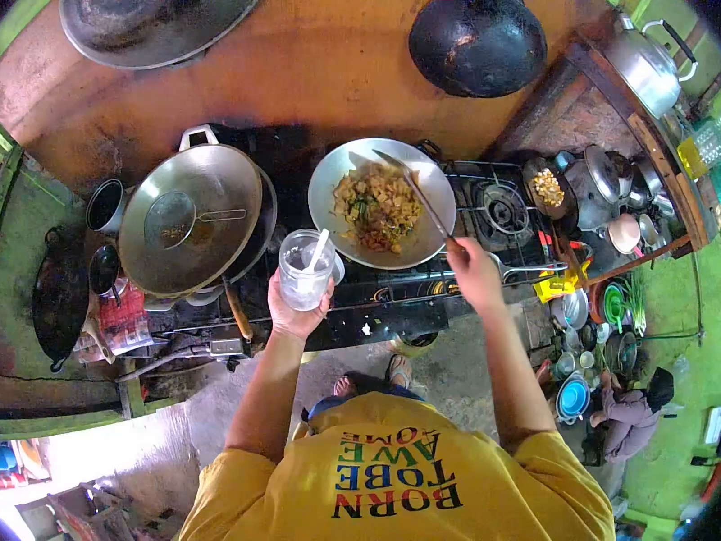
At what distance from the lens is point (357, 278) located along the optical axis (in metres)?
0.693

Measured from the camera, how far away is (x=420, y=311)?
78.4 centimetres

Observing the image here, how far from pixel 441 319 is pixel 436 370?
2.169 ft

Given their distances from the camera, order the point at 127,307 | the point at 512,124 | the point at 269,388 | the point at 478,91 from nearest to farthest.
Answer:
1. the point at 269,388
2. the point at 478,91
3. the point at 127,307
4. the point at 512,124

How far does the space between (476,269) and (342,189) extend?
15.66 inches

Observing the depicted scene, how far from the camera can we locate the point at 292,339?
482mm

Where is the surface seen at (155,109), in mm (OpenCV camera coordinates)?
(-507, -398, 459)

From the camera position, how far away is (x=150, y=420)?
117.5 centimetres

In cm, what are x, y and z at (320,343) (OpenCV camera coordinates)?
(-11.5, 21.2, 77.9)

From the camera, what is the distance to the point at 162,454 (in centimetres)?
114.1

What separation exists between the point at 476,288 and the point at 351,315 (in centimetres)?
40.0

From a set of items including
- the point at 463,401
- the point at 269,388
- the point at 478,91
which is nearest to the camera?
the point at 269,388

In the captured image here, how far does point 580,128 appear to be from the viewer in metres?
0.739

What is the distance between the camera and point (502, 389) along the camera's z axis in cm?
36.4

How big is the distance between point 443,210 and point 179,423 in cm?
182.7

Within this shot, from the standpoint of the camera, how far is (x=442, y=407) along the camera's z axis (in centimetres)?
129.6

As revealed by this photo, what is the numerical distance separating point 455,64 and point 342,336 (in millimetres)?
735

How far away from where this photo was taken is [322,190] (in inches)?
25.00

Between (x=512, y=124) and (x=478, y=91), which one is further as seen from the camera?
(x=512, y=124)

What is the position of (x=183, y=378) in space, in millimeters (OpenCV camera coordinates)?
(-894, 558, 1123)

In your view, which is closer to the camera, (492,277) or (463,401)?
(492,277)

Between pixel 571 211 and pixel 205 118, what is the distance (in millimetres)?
1249

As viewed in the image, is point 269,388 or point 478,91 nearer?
point 269,388
